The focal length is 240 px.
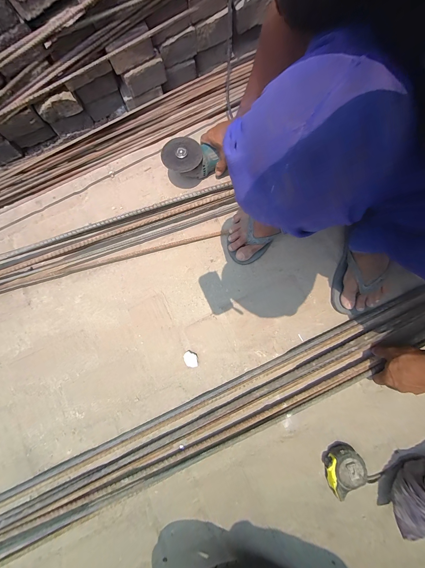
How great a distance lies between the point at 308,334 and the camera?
57.1 cm

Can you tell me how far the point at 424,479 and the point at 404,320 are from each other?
0.30 meters

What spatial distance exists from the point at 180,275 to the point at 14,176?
0.53m

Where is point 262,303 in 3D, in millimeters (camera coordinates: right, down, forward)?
(121, 47, 581)

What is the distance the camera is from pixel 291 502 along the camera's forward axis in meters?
0.51

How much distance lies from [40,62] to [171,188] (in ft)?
1.15

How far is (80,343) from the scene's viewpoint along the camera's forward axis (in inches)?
23.01

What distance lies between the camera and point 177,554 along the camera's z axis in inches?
19.59

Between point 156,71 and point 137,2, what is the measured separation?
129 mm

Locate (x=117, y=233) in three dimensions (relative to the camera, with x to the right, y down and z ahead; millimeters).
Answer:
(-228, -122, 577)

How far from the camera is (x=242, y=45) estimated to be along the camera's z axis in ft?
2.27

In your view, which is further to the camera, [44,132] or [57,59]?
[44,132]

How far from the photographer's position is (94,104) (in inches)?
25.35

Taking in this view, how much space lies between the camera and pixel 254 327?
572 millimetres

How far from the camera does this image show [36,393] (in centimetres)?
56.2

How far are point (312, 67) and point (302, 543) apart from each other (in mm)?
805

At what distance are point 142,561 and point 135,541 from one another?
0.04m

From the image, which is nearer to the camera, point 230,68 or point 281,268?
point 281,268

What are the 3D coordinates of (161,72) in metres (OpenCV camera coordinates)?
(-0.129, -0.537, 0.610)

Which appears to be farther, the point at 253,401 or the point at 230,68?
the point at 230,68

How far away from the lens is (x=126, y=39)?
1.713 feet
